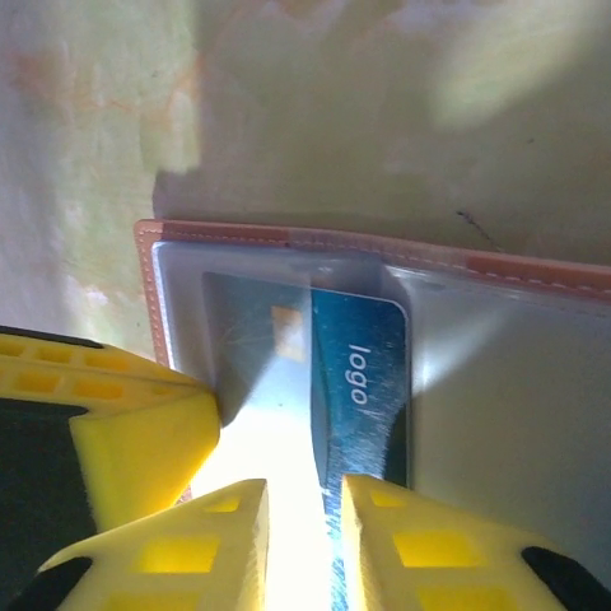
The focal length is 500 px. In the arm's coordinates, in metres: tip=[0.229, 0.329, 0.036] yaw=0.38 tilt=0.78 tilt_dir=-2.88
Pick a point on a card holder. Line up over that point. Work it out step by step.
Card holder: at (554, 423)
Where the gripper would land: (339, 475)
Offset right in the image ≈ 0.035 m
Offset up in the image ≈ 0.022 m
Image right, in the arm's axes = (cos(yaw), sin(yaw)) = (cos(0.38), sin(0.38)) = (0.929, 0.371)
Image up, in the arm's axes = (-sin(yaw), cos(yaw)) = (-0.371, 0.929)
Move = offset right × image right + offset up × image up = 0.035 × (0.929, 0.371) + 0.022 × (-0.371, 0.929) = (0.024, 0.033) m
Target = tip + move = (0.229, 0.329) + (0.024, 0.033) = (0.253, 0.362) m
Distance to move = √(0.024² + 0.033²) = 0.041 m
Lined up already (within 0.02 m)? 0.041 ≥ 0.02, so no
